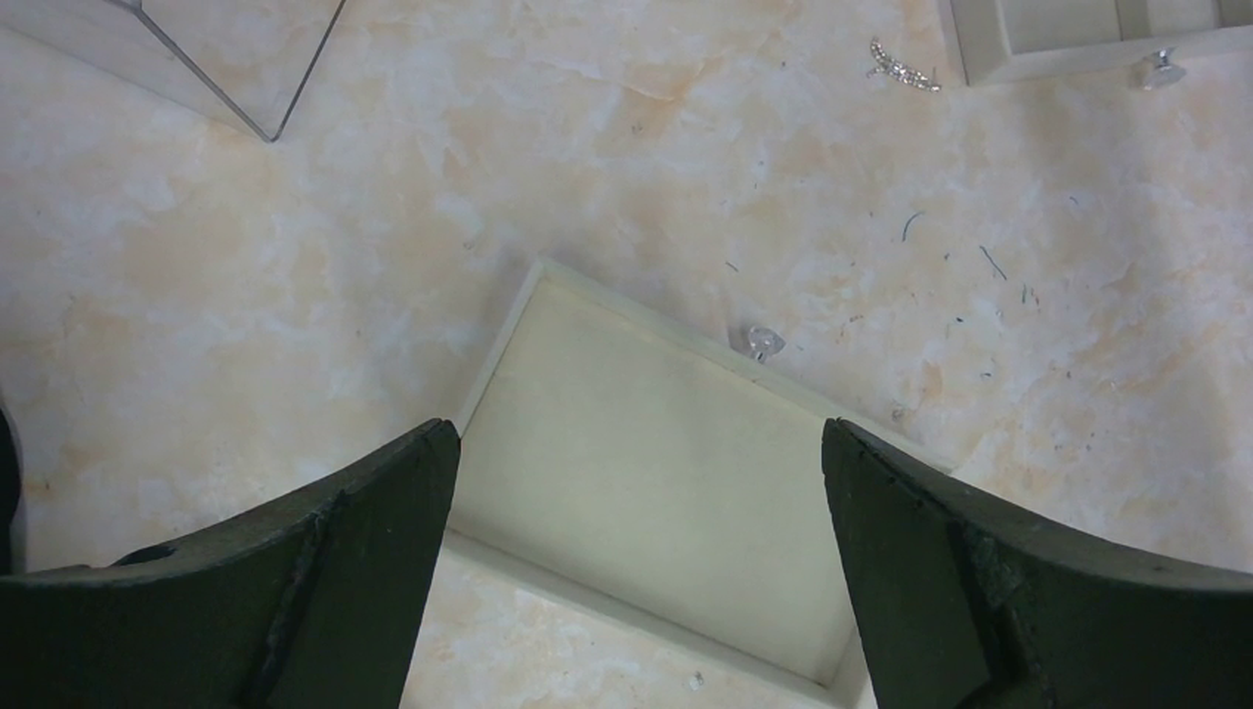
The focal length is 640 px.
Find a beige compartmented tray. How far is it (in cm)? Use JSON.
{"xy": [642, 501], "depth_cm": 30.7}
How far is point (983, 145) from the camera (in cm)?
35.2
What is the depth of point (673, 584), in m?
0.31
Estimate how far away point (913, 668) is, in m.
0.10
